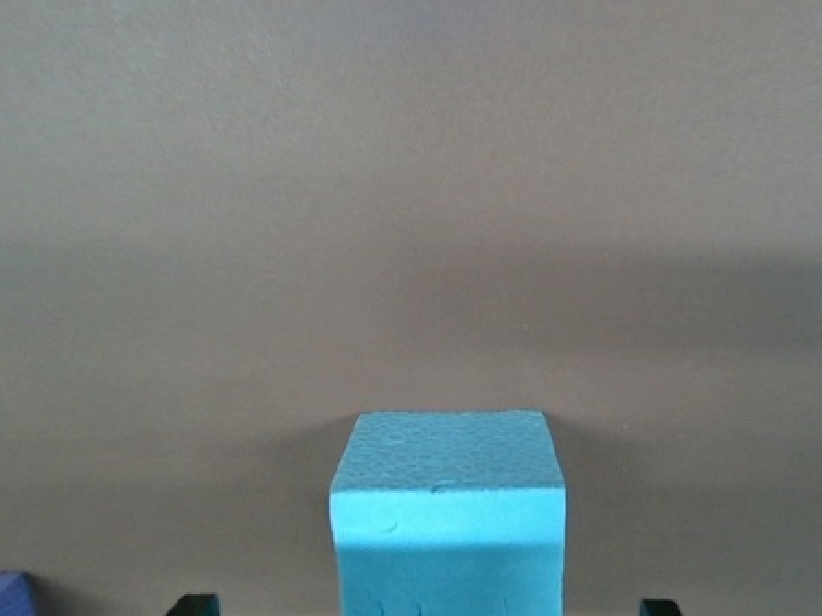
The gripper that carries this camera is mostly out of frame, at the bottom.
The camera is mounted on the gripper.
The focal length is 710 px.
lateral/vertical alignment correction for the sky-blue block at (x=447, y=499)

0.002 m right / 0.023 m up

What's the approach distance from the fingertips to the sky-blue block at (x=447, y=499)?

0.016 m

